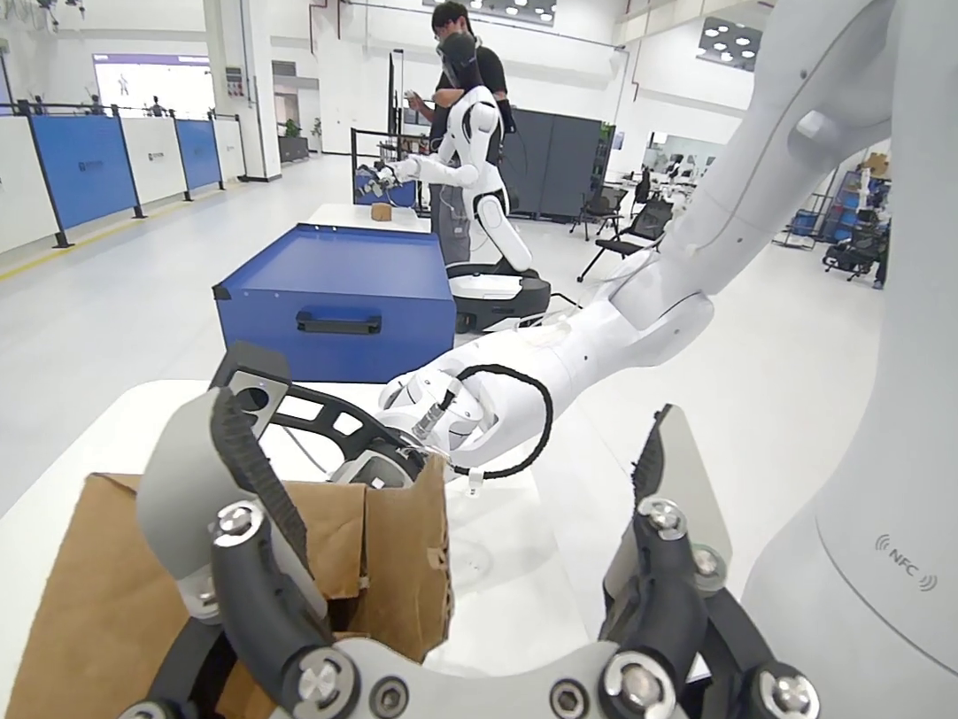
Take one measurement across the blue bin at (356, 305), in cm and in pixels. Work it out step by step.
Actual size ~ 40.2 cm
Edge pixels: (216, 301), (454, 306)
Size in the image = sqrt((454 - 216)**2 + (306 - 301)**2) = 238 px
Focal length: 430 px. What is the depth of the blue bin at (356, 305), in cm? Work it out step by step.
Distance from the camera = focal length * actual size / size in the image = 430 * 40.2 / 238 = 72.6 cm
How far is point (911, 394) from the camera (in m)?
0.23
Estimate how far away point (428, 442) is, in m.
0.33
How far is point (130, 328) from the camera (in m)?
2.26
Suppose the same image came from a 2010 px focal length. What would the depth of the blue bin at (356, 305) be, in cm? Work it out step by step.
Distance from the camera = focal length * actual size / size in the image = 2010 * 40.2 / 238 = 339.5 cm
